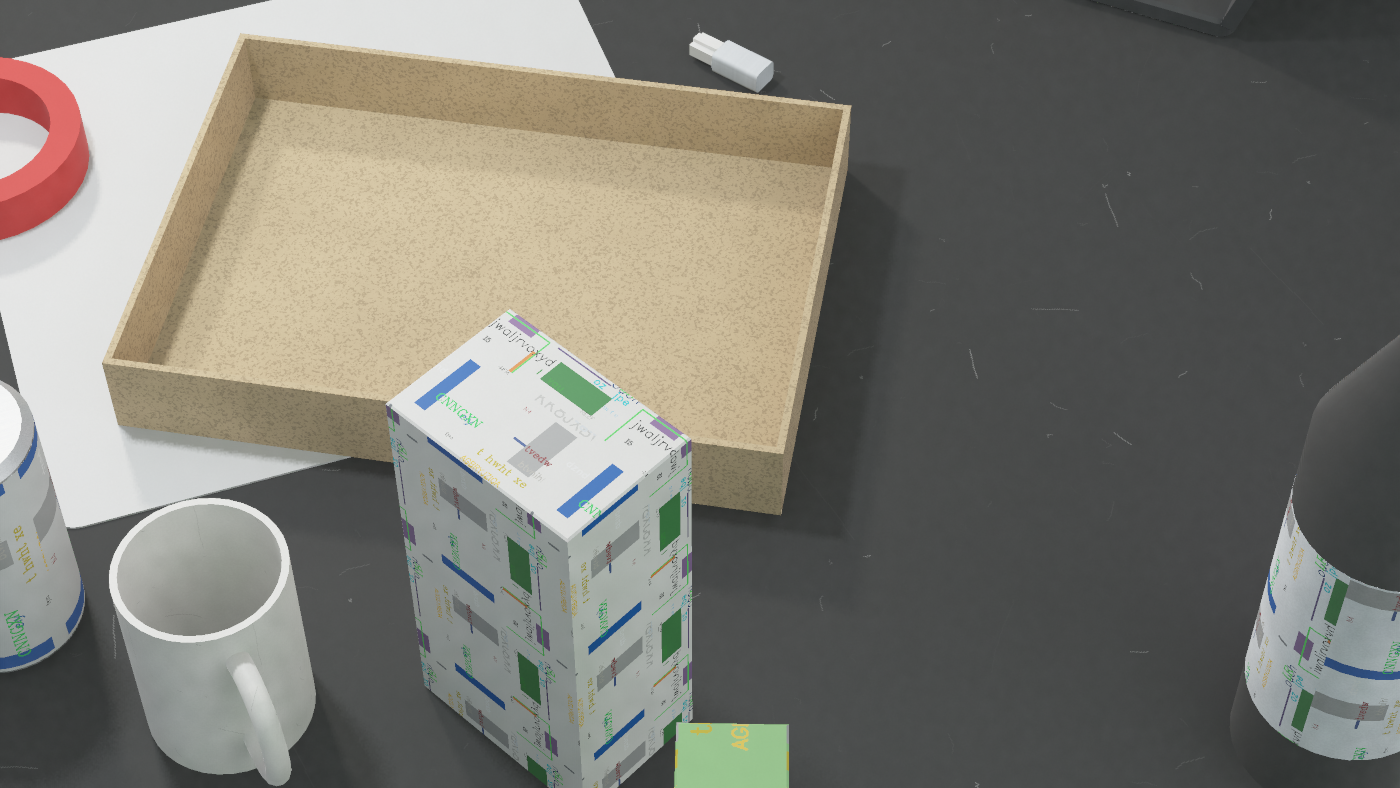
<question>Depth of the plug at x=733, y=61 minus depth of the mug at x=227, y=671? Reply in plain English.</question>
<answer>My estimate is 30.7 cm.</answer>
<question>Depth of the tray at x=469, y=219 minus depth of the point at x=193, y=504? Reply in plain English.</question>
<answer>My estimate is 22.3 cm.</answer>
<question>How far is the box at x=547, y=554 from where the picture was taken? Reply in plain English.</question>
<answer>Around 94.1 cm.</answer>
<question>Check: the point at x=501, y=305 nearer than 60 cm to camera? Write 1 for yes and 0 for no.</question>
<answer>0</answer>
<question>What's the camera depth reading for the point at x=1252, y=585? Reply in plain English.</question>
<answer>113.6 cm from the camera.</answer>
<question>what depth is the point at x=1273, y=183 at
Reply in plain English.</question>
<answer>129.2 cm or so.</answer>
